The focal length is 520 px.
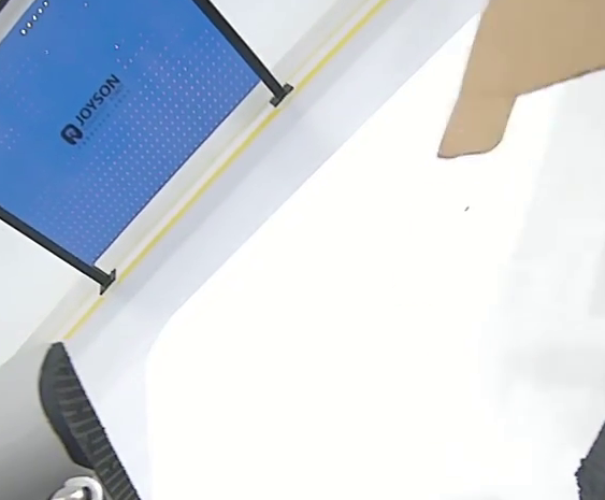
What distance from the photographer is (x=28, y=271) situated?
9.421 feet

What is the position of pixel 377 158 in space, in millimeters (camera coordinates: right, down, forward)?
(59, -70, 424)

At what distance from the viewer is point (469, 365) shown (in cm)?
23.6

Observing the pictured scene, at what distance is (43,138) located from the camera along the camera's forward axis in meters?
2.667

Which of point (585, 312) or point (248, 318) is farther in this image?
point (248, 318)

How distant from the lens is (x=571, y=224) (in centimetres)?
25.2

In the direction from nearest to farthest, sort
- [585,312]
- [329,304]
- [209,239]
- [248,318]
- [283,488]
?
[585,312] < [283,488] < [329,304] < [248,318] < [209,239]

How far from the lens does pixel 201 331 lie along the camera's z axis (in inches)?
17.33

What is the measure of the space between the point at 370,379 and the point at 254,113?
2724 mm

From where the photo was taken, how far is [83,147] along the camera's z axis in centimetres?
273.0

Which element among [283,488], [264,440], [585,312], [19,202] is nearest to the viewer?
[585,312]

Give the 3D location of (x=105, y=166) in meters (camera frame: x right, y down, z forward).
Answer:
(-0.984, -0.409, 2.791)

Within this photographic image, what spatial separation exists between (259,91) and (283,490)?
2.744 m

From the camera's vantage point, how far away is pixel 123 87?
2668 millimetres

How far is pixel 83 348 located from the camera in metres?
2.647

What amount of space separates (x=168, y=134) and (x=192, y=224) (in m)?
0.479

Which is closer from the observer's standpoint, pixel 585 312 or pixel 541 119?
pixel 585 312

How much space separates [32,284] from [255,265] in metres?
2.849

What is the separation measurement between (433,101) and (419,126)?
2.6cm

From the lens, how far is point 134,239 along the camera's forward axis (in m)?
2.975

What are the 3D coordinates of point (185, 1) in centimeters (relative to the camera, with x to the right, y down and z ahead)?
(-51.9, -109.3, 260.3)

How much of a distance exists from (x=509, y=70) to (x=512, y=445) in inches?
5.42

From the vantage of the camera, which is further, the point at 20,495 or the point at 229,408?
the point at 229,408
